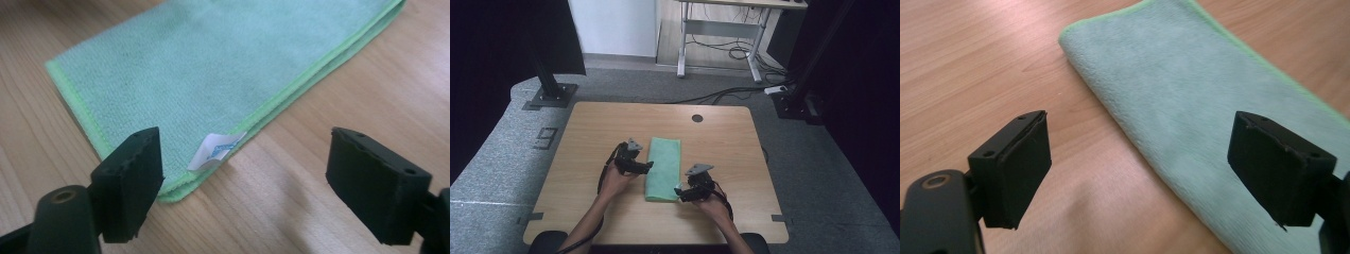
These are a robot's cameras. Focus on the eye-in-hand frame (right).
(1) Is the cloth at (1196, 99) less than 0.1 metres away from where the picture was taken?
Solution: no
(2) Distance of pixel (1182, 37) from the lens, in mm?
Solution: 191
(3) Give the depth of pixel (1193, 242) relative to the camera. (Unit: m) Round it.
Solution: 0.12
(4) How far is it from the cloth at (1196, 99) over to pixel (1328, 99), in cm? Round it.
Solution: 10
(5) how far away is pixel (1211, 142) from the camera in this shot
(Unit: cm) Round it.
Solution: 15
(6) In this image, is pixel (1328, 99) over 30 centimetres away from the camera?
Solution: no
